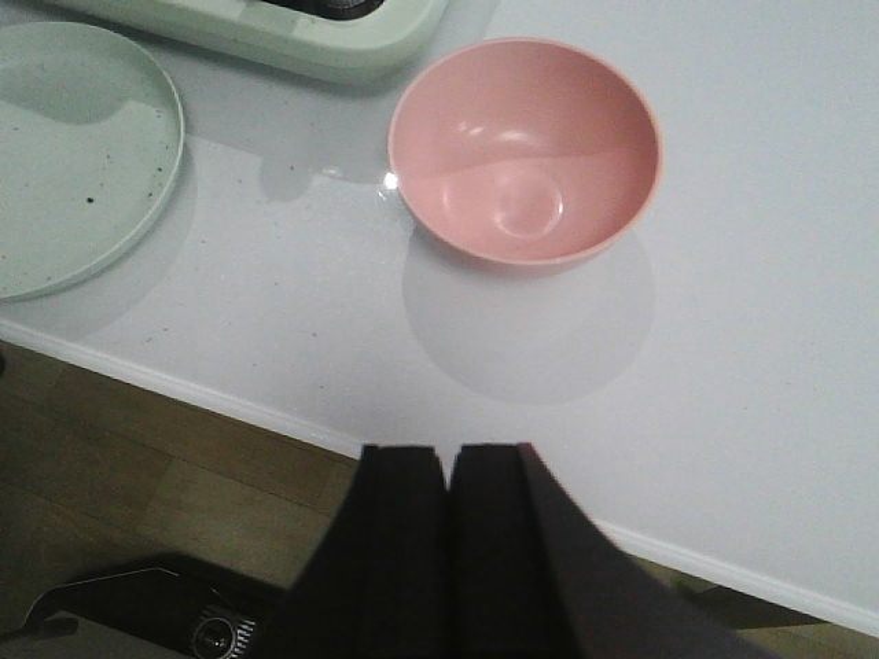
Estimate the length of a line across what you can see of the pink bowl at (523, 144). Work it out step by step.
Physical size ≈ 13.5 cm
Edges: (389, 151), (659, 151)
Size in pixels = 659 − 389 = 270 px
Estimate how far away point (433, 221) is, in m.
0.36
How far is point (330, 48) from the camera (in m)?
0.36
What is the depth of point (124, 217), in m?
0.38
